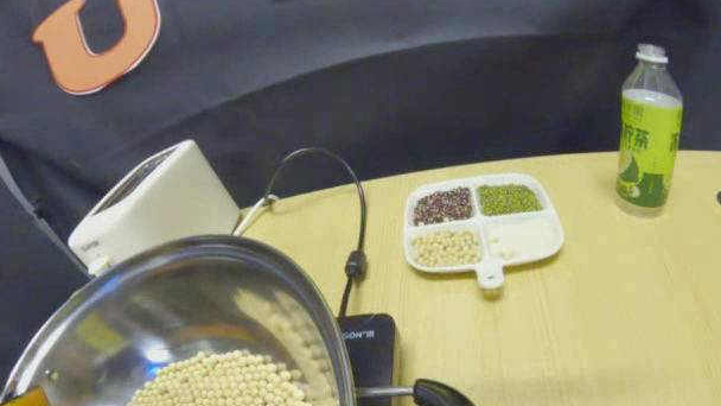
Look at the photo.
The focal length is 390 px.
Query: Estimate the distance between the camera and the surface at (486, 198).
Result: 40.6 centimeters
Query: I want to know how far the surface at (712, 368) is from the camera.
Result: 16.8 centimeters
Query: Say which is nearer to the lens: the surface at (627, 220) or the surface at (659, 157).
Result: the surface at (659, 157)
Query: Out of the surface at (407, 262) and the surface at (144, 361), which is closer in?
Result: the surface at (144, 361)
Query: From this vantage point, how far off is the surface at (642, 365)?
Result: 19.9 centimeters
